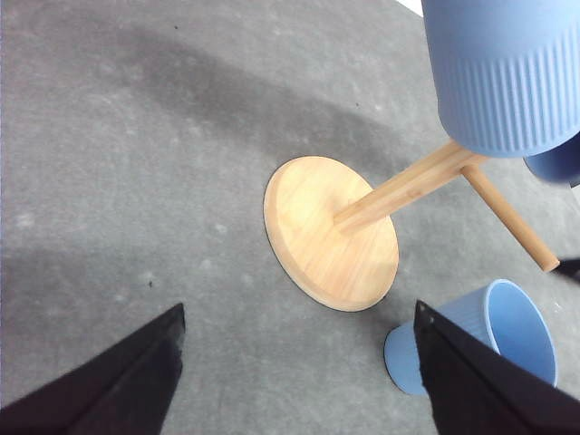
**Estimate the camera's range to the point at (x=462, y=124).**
about 8.5 inches

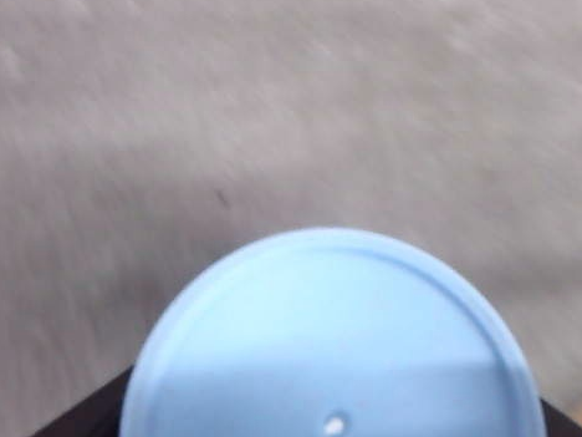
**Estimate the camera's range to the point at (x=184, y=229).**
about 7.9 inches

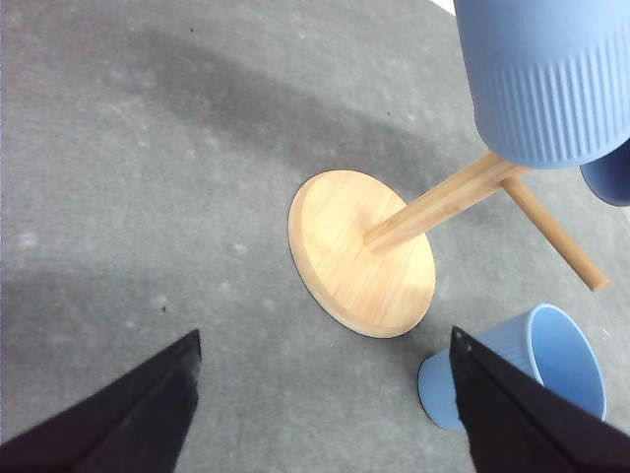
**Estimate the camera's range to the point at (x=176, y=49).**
about 14.3 inches

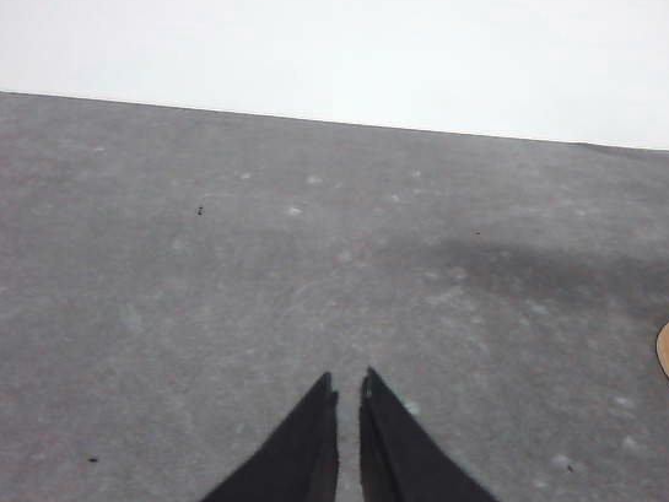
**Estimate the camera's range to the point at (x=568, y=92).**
about 28.1 inches

